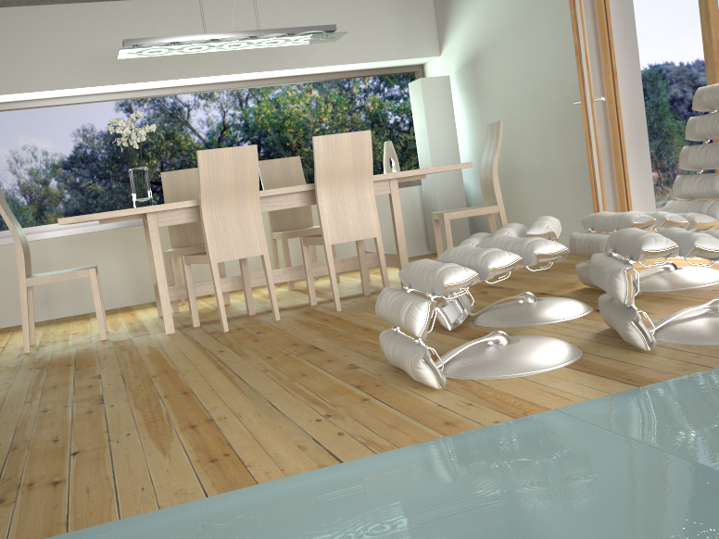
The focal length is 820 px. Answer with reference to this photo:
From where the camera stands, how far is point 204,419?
2.76 meters

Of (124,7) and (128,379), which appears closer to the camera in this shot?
(128,379)

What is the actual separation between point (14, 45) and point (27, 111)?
0.62 meters

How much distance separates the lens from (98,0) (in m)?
6.50

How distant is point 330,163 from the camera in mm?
4716

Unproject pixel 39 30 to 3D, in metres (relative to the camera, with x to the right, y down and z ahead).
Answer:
(-2.50, -1.87, 6.41)

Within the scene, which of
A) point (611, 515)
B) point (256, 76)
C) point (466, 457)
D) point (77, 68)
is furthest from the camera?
point (256, 76)

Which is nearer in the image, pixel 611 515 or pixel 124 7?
pixel 611 515

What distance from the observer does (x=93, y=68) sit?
6.55 m

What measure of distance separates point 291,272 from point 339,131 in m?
2.58

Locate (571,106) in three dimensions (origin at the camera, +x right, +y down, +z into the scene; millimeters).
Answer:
(1488, -1144, 5753)

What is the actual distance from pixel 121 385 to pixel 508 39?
4.27m

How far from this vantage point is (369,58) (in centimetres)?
730

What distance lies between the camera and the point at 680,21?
719 inches

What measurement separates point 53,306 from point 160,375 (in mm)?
3318

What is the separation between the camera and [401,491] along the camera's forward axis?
1864 mm

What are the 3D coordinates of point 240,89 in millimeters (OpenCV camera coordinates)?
(-1071, -1622, 7369)

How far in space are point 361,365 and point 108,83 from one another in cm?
434

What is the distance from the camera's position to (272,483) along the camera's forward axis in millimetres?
2033

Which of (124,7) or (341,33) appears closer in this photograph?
(341,33)

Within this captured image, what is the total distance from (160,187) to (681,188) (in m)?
4.50

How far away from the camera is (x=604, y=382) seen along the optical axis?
8.23ft

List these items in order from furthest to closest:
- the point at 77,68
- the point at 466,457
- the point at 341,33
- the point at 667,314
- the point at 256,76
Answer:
the point at 256,76 → the point at 77,68 → the point at 341,33 → the point at 667,314 → the point at 466,457
